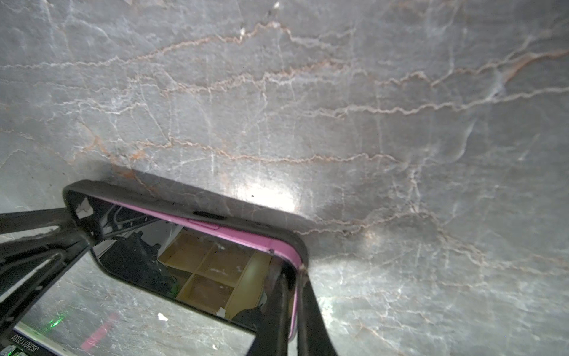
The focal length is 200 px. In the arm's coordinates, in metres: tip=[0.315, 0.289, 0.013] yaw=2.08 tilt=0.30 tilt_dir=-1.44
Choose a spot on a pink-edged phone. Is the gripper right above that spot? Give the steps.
Pink-edged phone: pixel (203, 226)
Spot straight below the gripper: (297, 260)
Error right in the image: about -0.045 m
Error up in the image: about 0.020 m
Image right, in the arm's axes = (cos(yaw), sin(yaw)) = (cos(2.08), sin(2.08)) = (-0.487, 0.873)
Image up, in the arm's axes = (-sin(yaw), cos(yaw)) = (-0.873, -0.487)
Move = error right * image right + error up * image up = -0.045 * (-0.487, 0.873) + 0.020 * (-0.873, -0.487) = (0.004, -0.049) m
Goal = tip + move = (0.315, 0.289) + (0.004, -0.049) = (0.319, 0.240) m
Distance to move = sqrt(0.004^2 + (-0.049)^2) = 0.049 m
Lined up (within 0.02 m)? 0.049 >= 0.02, so no
